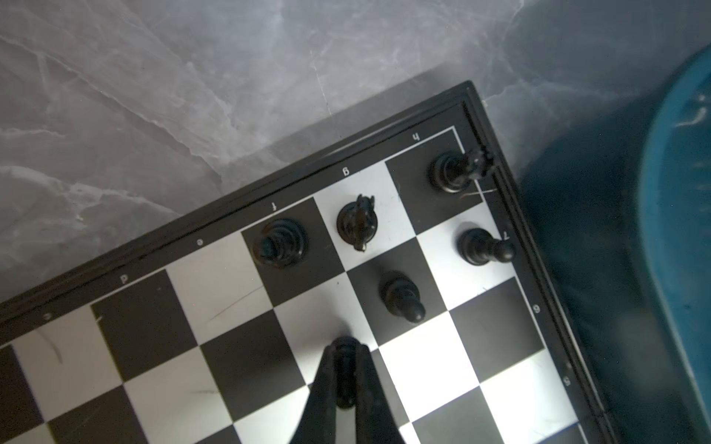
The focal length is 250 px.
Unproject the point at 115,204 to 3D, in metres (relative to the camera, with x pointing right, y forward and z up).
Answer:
(-0.120, 0.129, 0.007)

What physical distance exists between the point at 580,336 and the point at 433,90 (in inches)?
5.31

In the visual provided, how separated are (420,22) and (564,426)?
0.203 metres

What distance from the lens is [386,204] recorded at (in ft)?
0.375

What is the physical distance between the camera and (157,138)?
13.0cm

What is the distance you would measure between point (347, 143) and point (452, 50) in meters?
0.083

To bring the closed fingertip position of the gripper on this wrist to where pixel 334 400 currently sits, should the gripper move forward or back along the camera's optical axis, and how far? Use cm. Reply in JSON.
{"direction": "back", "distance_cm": 2.2}

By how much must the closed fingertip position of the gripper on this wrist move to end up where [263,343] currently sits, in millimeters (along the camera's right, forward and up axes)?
(-37, 17, -2)

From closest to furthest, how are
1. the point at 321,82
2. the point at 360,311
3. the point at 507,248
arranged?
the point at 507,248 < the point at 360,311 < the point at 321,82

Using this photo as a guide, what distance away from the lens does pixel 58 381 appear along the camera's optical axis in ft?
0.354

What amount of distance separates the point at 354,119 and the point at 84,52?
14.3cm

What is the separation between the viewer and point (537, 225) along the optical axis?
4.72 inches

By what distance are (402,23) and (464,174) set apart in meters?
0.093

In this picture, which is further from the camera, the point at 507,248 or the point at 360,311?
the point at 360,311

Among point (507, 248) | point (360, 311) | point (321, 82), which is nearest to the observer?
point (507, 248)

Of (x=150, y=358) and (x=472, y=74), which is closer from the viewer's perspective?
(x=150, y=358)

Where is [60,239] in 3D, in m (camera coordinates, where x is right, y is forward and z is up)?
(-0.148, 0.128, -0.011)

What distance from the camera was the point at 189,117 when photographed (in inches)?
5.15

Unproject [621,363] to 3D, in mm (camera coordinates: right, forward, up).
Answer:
(110, 100, -54)

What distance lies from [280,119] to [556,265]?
151mm

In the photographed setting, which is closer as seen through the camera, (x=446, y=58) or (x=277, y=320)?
(x=277, y=320)

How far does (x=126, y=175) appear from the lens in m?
0.129

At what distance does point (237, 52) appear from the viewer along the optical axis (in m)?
0.132

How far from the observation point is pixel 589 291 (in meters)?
0.103

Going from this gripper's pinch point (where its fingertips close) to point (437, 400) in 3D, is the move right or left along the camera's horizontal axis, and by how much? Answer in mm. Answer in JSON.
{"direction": "right", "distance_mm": 42}

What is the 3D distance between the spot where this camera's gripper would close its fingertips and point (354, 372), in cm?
0.7

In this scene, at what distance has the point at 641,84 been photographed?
0.462 feet
